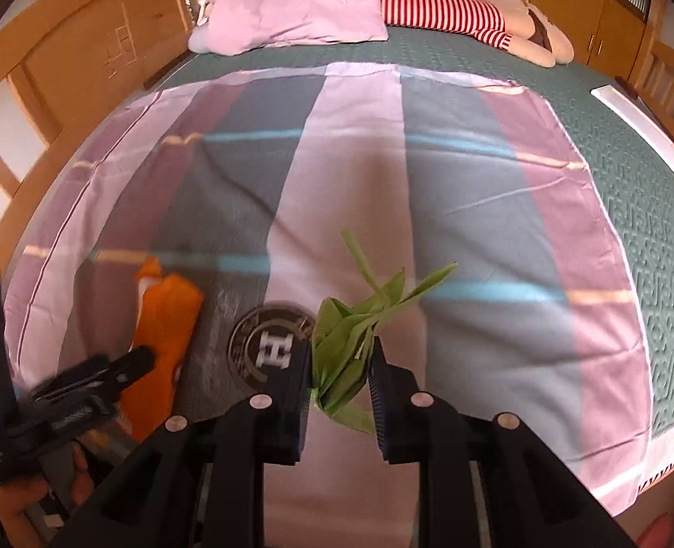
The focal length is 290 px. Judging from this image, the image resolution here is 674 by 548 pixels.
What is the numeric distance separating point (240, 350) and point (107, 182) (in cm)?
40.2

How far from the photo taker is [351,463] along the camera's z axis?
6.76 inches

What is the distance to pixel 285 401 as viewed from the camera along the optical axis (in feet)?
0.255

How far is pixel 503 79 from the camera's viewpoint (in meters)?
0.433

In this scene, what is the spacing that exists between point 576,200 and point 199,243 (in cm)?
45.3

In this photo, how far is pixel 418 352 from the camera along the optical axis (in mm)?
205

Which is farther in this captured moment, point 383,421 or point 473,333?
point 473,333

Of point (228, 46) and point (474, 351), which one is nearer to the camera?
point (474, 351)

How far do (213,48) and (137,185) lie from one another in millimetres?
564

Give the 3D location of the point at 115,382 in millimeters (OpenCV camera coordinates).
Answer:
(-131, 64, 121)

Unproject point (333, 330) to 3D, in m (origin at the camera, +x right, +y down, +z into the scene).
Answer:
(-0.001, 0.024, 0.123)

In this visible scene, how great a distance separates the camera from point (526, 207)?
0.859ft

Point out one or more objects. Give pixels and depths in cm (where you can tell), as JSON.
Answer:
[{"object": "green patterned bedspread", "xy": [662, 261]}, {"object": "soft doll", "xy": [468, 15]}, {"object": "crumpled green wrapper", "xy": [347, 345], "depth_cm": 11.7}]

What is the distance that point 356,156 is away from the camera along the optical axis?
1.017ft

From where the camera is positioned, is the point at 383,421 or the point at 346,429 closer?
the point at 383,421

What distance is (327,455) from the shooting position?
0.176 metres

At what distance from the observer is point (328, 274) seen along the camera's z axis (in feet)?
0.797

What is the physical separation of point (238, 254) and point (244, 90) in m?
0.373
